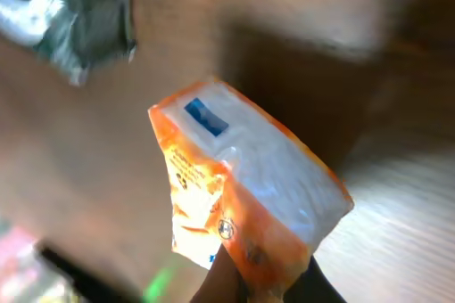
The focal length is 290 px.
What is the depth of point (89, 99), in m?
0.149
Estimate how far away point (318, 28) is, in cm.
7.4
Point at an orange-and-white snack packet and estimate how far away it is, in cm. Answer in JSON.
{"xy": [240, 187], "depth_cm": 6.6}
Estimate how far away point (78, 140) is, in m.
0.184
